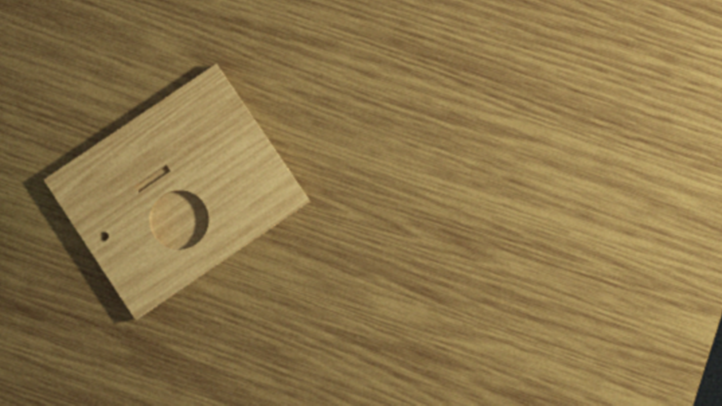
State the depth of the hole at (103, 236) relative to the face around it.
Roughly 8mm
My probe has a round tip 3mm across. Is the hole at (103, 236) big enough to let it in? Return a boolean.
True
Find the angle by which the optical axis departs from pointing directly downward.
Roughly 3 deg
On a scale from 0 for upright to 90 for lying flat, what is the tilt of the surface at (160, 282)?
Roughly 90 deg
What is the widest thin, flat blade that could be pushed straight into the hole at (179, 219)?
Roughly 42mm
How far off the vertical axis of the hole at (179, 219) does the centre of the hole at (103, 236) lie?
Roughly 54mm
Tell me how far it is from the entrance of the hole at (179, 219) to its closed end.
Roughly 9mm
